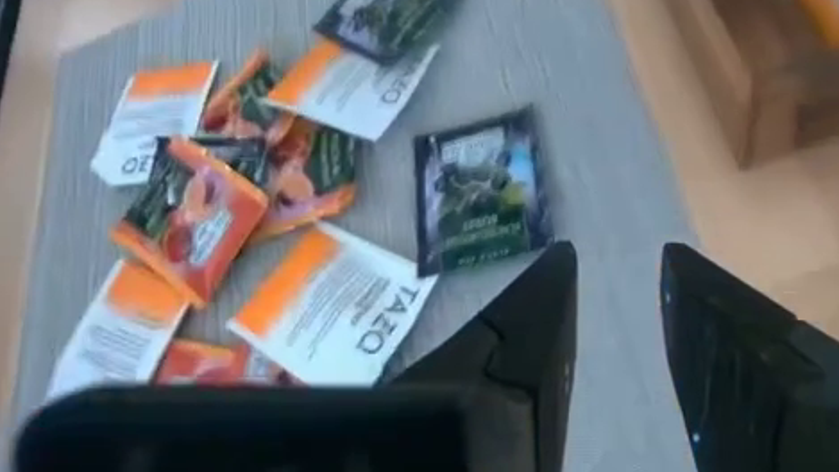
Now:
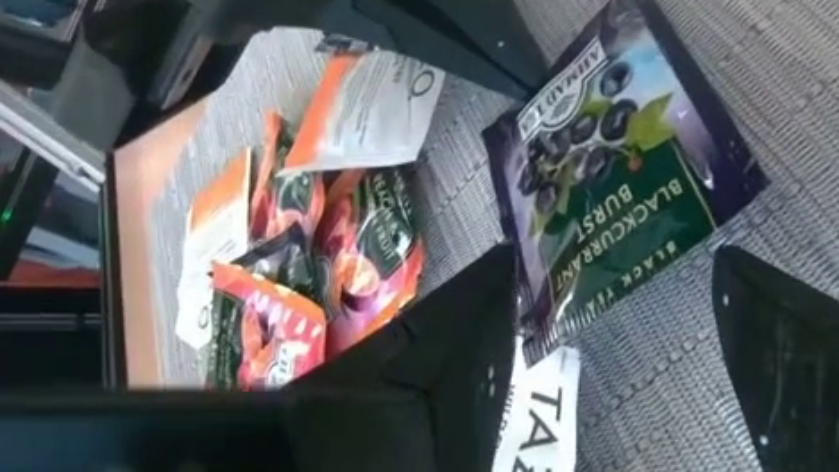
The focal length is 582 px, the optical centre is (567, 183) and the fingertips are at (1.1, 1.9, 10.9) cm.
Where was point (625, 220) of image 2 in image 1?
[489, 231]
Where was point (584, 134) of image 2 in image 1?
[480, 178]
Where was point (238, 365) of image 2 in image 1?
[171, 210]
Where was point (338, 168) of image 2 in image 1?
[314, 119]
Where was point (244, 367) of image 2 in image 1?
[177, 213]
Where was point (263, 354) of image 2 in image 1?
[202, 211]
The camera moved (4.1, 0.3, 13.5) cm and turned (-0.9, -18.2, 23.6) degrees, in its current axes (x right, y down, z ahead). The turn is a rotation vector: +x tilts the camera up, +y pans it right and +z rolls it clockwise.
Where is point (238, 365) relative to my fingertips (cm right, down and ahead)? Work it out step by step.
In image 1: (171, 210)
Lens distortion: small
With the camera's turn undone = (171, 210) rotated by (0.9, 18.2, -23.6) degrees = (430, 299)
Shift in x = 430 - 238 = 192 px
Pixels from centre = 430 - 567 = -137 px
Depth = (focal length * move right - pixels from centre * move ahead) / shift = (582 * 4.1 - (-137) * 13.5) / 192 = (2386.2 - (-1849.5)) / 192 = 4235.7 / 192 = 22.1 cm
Right of the camera = (x - centre x) * depth / focal length = (238 - 567) * 22.1 / 582 = -12.5 cm
Down from the camera = (y - centre y) * depth / focal length = (365 - 183) * 22.1 / 582 = 6.9 cm
Offset = (right, down, depth) - fingertips = (-12.5, 6.9, 22.1) - (1.1, 1.9, 10.9) = (-13.6, 5.0, 11.2) cm
Is that point where the fingertips would close? no
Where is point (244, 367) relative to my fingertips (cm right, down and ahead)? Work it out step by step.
In image 1: (177, 213)
Lens distortion: small
With the camera's turn undone = (177, 213) rotated by (0.9, 18.2, -23.6) degrees = (435, 299)
Shift in x = 435 - 244 = 191 px
Pixels from centre = 435 - 567 = -132 px
Depth = (focal length * move right - pixels from centre * move ahead) / shift = (582 * 4.1 - (-132) * 13.5) / 191 = (2386.2 - (-1782)) / 191 = 4168.2 / 191 = 21.8 cm
Right of the camera = (x - centre x) * depth / focal length = (244 - 567) * 21.8 / 582 = -12.1 cm
Down from the camera = (y - centre y) * depth / focal length = (367 - 183) * 21.8 / 582 = 6.9 cm
Offset = (right, down, depth) - fingertips = (-12.1, 6.9, 21.8) - (1.1, 1.9, 10.9) = (-13.2, 5.0, 10.9) cm
Is that point where the fingertips would close? no
